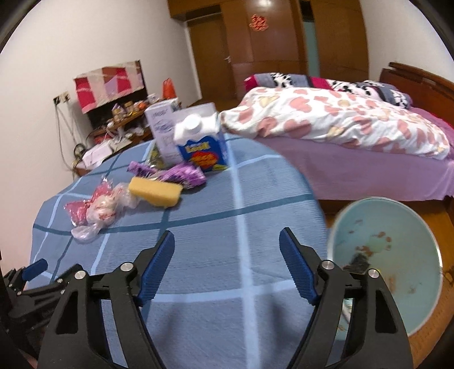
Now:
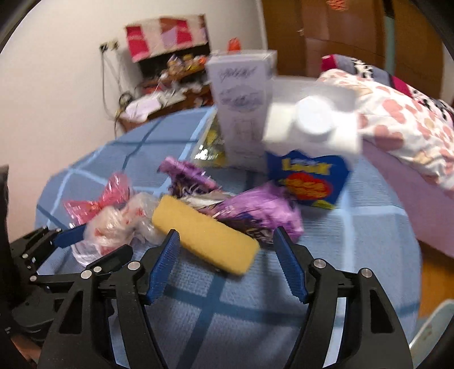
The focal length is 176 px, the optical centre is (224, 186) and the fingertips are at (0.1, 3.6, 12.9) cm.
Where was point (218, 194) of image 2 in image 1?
[159, 173]
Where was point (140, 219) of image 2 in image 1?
[121, 193]
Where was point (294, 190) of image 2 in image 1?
[199, 163]
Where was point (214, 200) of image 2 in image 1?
[158, 176]
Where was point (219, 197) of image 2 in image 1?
[160, 174]
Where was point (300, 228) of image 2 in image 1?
[202, 177]
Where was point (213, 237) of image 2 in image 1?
[158, 186]
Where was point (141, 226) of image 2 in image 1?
[121, 198]
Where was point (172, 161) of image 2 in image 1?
[134, 163]
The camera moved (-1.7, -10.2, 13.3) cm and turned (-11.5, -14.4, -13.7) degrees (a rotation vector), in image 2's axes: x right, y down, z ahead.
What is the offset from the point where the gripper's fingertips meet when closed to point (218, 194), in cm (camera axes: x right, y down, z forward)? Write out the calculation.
Match in image 1: (159, 173)
Lens distortion: small
Corrected for the turn = (159, 173) rotated by (11.5, 14.4, 13.7) degrees = (213, 129)
Shift in y = 129 - 194 = -65 px
Pixels from centre = 129 - 186 = -57 px
Depth = (focal length · move down - pixels from centre · move ahead) / shift = (176 · (-10.2) - (-57) · 13.3) / (-65) = (-1795.2 - (-758.1)) / (-65) = -1037.1 / (-65) = 16.0 cm
Right of the camera = (x - centre x) · depth / focal length = (218 - 224) · 16.0 / 176 = -0.5 cm
Down from the camera = (y - centre y) · depth / focal length = (194 - 186) · 16.0 / 176 = 0.7 cm
Offset = (right, down, depth) - fingertips = (-0.5, 0.7, 16.0) - (0.1, 3.6, 12.9) = (-0.6, -2.9, 3.1) cm
Between the fingers? no
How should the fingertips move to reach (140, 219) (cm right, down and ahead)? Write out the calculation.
Match in image 1: (121, 193)
Lens distortion: too large to triangulate
Estimated depth ≈ 14.1 cm
Right of the camera ≈ -7.4 cm
Down from the camera ≈ 2.9 cm
Offset = (right, down, depth) - fingertips = (-7.4, 2.9, 14.1) - (0.1, 3.6, 12.9) = (-7.5, -0.7, 1.2) cm
Between the fingers? no
